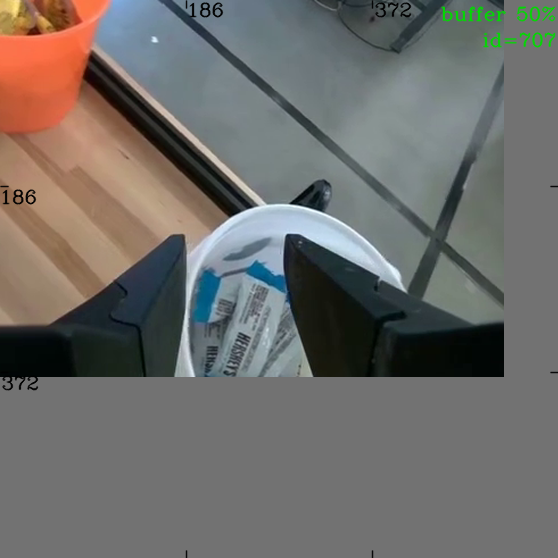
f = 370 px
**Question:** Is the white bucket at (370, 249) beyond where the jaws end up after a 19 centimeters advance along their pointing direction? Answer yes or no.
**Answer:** No.

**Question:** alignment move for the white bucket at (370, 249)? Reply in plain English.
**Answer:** Move 9.3 centimeters to the right and 6.4 centimeters down.

